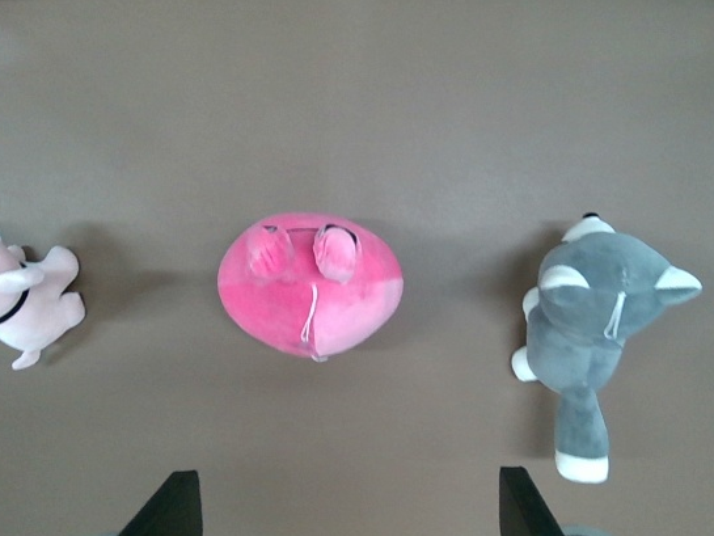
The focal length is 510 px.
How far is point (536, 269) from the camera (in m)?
0.601
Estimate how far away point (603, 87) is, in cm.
57.8
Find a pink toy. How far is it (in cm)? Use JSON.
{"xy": [309, 283], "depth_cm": 45.7}
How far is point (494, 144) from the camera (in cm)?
58.7
